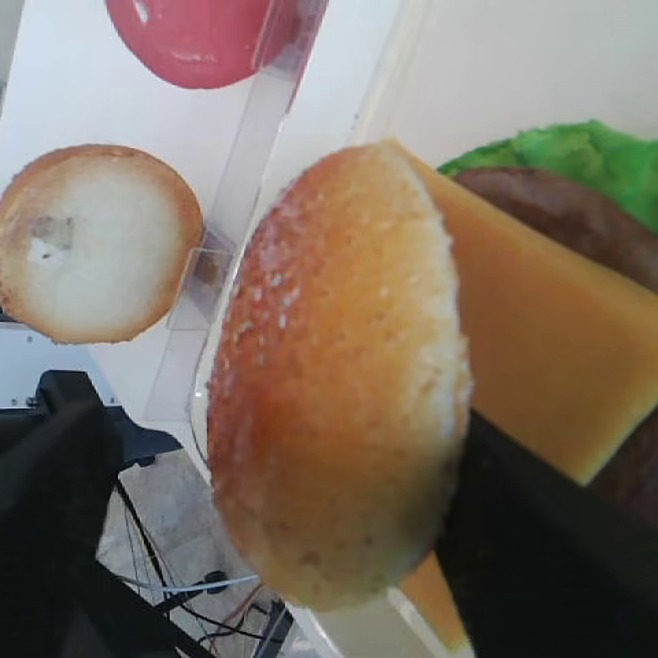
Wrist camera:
<question>Is the gripper currently to the right of the sesame top bun located at (339, 372), so that it must move left?
(1) Yes
(2) No</question>
<answer>2</answer>
<question>Based on the wrist camera, what up or down move of the end effector aligns it with the sesame top bun located at (339, 372)?
(1) down by 2.4 cm
(2) up by 2.4 cm</question>
<answer>2</answer>
